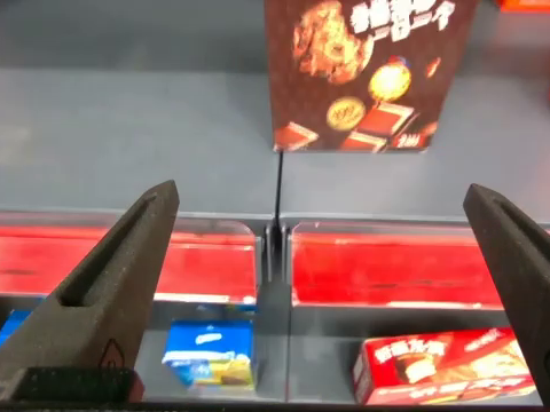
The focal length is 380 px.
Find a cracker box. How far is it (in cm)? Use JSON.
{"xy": [366, 53], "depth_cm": 17.3}
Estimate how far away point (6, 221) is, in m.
0.19
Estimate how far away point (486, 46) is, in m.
0.29
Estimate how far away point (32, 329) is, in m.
0.07
